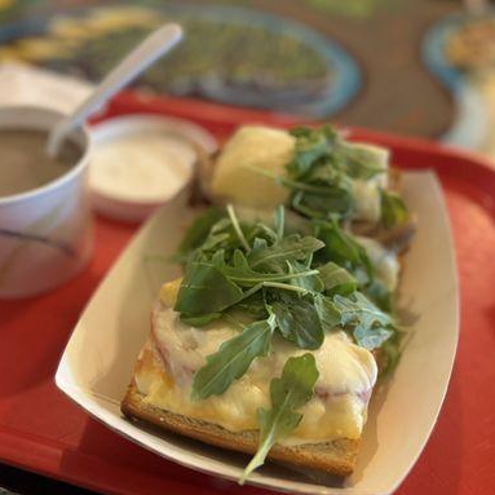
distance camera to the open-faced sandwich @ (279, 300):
356 mm
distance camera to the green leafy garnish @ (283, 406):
331 mm
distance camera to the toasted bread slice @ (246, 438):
341 mm
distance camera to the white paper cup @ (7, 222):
422 mm
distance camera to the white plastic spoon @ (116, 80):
437 mm
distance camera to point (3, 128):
477 mm
